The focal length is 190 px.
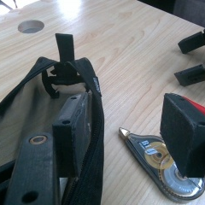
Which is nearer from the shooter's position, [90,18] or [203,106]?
[203,106]

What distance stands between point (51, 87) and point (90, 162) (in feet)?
0.49

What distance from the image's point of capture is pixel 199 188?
173 millimetres

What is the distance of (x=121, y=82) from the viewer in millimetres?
276

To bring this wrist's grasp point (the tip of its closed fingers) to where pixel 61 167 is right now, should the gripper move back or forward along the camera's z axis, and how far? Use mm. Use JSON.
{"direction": "back", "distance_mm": 32}

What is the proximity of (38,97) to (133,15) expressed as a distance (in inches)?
11.18

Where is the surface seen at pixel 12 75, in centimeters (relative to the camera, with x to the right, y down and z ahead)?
(-13.4, -4.0, 28.1)

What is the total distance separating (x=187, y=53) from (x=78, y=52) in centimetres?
19.1

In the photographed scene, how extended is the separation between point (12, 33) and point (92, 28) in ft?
0.49

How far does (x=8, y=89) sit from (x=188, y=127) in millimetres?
252

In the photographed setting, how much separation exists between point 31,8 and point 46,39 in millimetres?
129

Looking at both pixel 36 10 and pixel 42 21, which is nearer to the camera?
pixel 42 21

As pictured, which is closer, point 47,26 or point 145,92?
point 145,92

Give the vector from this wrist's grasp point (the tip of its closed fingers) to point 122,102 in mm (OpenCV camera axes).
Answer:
(14, -7, 138)

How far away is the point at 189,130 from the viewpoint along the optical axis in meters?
0.08

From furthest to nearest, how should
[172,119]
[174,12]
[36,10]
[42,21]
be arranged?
[174,12], [36,10], [42,21], [172,119]

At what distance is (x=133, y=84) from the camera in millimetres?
273

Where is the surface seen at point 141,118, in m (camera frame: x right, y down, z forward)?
(0.050, 0.020, 0.237)

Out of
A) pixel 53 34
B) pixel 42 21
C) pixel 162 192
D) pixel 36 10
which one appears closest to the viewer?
pixel 162 192

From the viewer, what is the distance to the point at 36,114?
0.24 meters

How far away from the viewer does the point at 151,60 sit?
31.0 centimetres

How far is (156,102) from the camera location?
254 millimetres

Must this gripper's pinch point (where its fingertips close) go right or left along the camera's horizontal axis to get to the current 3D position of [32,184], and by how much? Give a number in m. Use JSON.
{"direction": "left", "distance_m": 0.033}

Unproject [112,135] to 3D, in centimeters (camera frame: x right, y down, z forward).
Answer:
(1.2, 3.9, 22.1)

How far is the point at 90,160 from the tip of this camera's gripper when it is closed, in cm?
3.6

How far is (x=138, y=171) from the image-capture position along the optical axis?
0.640ft

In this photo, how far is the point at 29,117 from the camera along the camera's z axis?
0.768 ft
